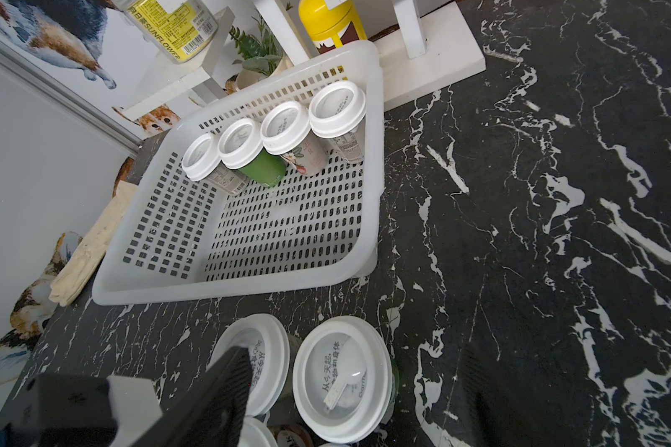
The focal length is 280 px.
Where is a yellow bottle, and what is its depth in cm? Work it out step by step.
Position in the image: (333, 27)
Edges: (305, 28), (353, 5)
Span in the image = sqrt((353 - 305)^2 + (28 - 5)^2) = 53 px
Actual span: about 7.0 cm
Depth = focal length * actual span / span in the image = 280 * 7.0 / 53 = 37.0 cm
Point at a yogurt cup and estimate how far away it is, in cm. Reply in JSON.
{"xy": [288, 137], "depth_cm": 33.4}
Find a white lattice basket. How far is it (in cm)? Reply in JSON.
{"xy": [199, 243], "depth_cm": 42.2}
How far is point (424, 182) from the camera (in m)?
0.323
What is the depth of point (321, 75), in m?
0.353
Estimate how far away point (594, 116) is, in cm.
27.6
